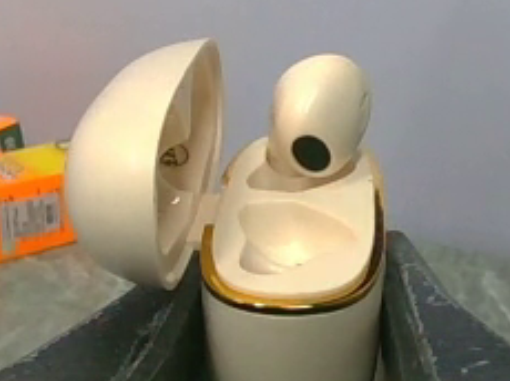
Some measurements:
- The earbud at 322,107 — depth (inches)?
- 4.8 inches, roughly.
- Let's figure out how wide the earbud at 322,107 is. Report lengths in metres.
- Best guess: 0.014 metres.
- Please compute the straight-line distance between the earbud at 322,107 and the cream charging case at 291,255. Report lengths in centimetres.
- They're about 2.2 centimetres apart.
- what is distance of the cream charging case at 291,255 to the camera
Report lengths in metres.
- 0.111 metres from the camera.
